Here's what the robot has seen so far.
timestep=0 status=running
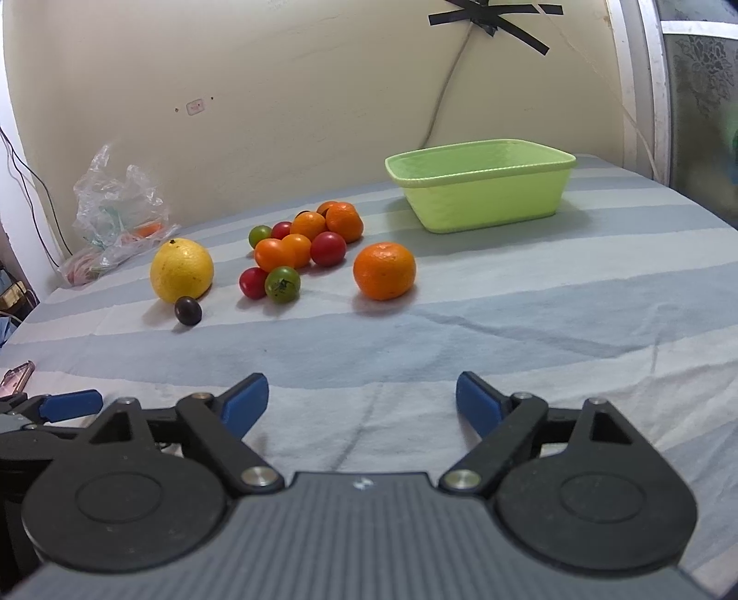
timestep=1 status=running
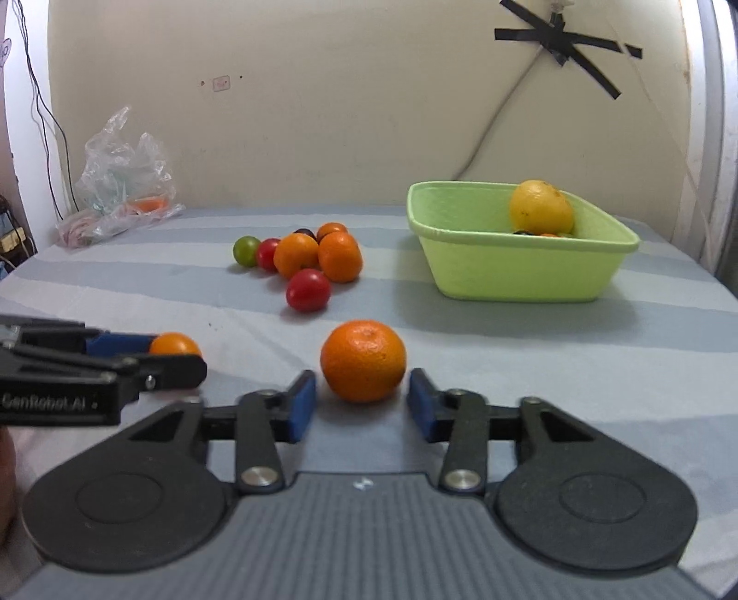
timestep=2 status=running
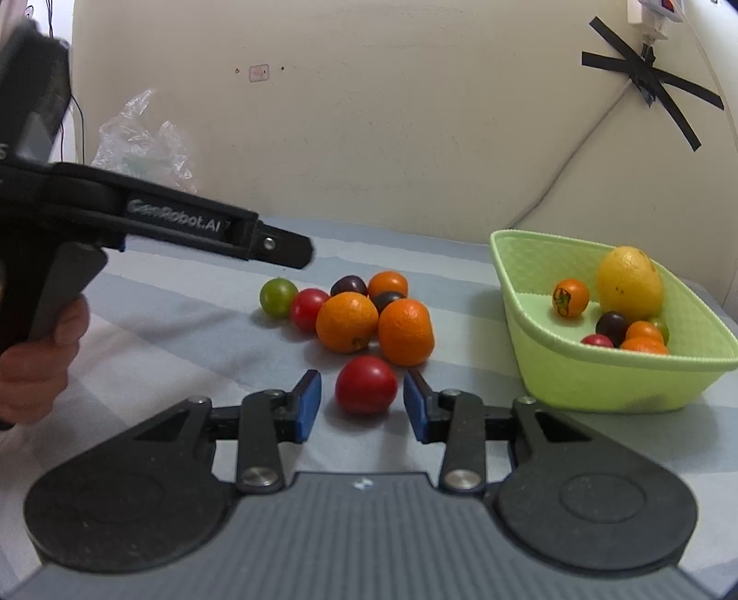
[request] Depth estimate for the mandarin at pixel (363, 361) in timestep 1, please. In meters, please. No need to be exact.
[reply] Roughly 0.13m from the viewpoint.
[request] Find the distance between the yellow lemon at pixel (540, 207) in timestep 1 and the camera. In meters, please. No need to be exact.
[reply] The camera is 0.26m from the yellow lemon at pixel (540, 207) in timestep 1.
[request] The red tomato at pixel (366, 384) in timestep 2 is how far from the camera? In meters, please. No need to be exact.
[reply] 0.15m or so.
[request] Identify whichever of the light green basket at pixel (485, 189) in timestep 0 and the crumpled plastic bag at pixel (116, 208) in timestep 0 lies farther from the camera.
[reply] The crumpled plastic bag, I'd say.
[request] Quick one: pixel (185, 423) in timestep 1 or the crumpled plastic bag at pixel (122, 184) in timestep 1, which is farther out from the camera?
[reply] The crumpled plastic bag at pixel (122, 184) in timestep 1, I'd say.
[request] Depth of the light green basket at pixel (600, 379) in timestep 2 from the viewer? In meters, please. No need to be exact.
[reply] The depth is 0.13m.
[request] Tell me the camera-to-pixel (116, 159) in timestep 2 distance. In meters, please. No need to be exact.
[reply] Roughly 0.43m from the viewpoint.
